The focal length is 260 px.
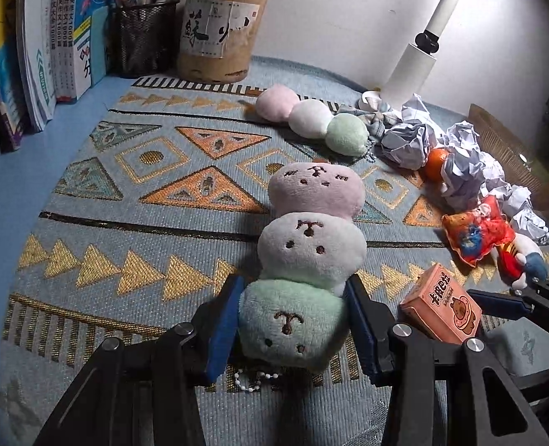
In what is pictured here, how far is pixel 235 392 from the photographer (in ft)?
0.334

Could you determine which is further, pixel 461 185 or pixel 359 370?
pixel 461 185

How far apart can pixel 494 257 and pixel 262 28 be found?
42.0 centimetres

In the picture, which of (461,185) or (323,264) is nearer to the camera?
(323,264)

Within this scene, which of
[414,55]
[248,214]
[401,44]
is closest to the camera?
[248,214]

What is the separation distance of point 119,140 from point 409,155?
10.44 inches

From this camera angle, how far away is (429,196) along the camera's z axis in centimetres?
23.3

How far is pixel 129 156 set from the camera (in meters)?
0.173

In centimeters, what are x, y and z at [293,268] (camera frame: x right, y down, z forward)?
(0.8, 2.0, 11.1)

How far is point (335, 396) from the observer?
108 mm

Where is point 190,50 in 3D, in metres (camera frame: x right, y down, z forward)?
(-0.100, -0.194, 0.233)

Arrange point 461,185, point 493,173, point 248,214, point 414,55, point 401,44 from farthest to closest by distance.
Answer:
point 401,44 > point 414,55 > point 493,173 > point 461,185 > point 248,214

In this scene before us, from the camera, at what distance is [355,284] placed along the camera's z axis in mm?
107

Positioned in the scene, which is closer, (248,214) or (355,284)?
(355,284)

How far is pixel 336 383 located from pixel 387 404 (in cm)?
3.5

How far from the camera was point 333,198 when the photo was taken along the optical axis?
5.09 inches

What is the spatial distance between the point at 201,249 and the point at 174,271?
0.069 feet

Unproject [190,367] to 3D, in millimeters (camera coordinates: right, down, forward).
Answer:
(-26, 44, 66)

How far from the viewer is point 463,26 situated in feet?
0.809

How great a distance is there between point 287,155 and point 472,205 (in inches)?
7.16

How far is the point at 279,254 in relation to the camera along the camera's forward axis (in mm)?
115

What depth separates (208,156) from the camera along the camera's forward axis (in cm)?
19.2

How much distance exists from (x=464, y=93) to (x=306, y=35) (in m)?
0.336
